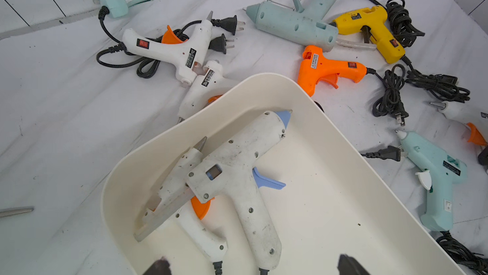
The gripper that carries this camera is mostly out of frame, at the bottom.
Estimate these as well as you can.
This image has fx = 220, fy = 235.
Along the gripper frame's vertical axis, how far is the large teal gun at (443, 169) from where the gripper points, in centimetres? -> It's 9.2 centimetres down in the gripper's frame.
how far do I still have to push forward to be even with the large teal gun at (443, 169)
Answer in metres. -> About 0.206 metres along the axis.
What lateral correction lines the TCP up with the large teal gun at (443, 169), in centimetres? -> 28.1 centimetres to the right.
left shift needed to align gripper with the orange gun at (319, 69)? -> No
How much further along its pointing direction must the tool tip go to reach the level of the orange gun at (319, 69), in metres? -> About 0.302 metres.
